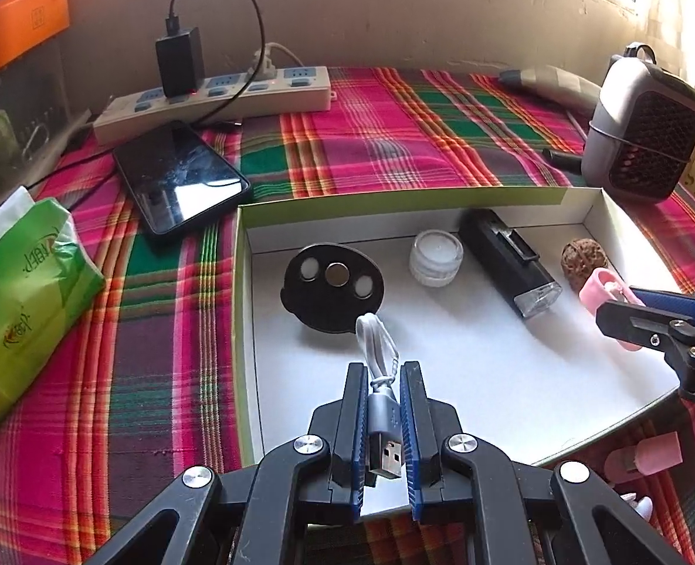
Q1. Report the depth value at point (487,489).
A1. 59 millimetres.

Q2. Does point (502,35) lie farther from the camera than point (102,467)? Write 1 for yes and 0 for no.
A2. 1

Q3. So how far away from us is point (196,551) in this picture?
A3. 47 millimetres.

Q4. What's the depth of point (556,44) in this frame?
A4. 431 millimetres.

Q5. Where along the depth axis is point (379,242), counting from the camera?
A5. 207 millimetres.

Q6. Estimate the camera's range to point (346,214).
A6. 190 millimetres.

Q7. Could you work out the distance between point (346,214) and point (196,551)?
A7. 168 millimetres.

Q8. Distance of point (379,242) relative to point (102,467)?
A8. 192 millimetres.

